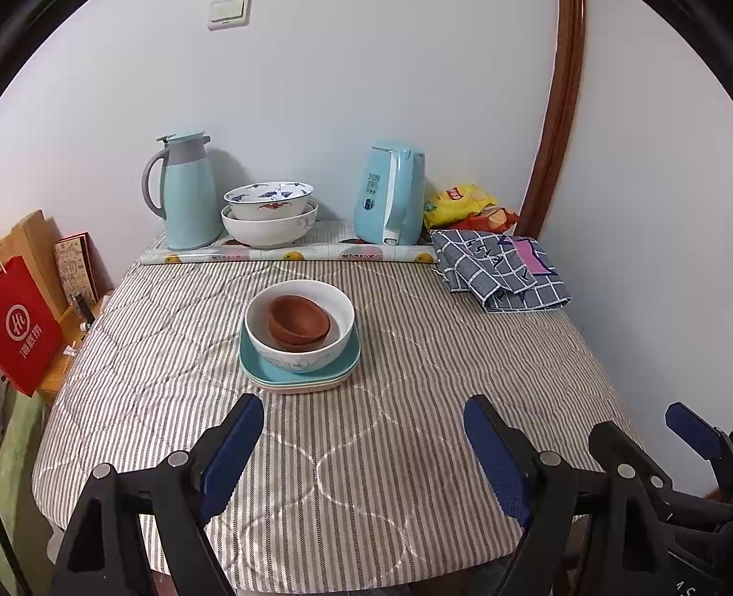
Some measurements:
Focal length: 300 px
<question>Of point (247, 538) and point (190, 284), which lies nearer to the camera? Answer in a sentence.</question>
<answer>Point (247, 538) is in front.</answer>
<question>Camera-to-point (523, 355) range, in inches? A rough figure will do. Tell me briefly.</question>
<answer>16 in from the camera.</answer>
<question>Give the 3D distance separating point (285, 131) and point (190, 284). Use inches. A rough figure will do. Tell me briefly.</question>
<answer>~15 in</answer>
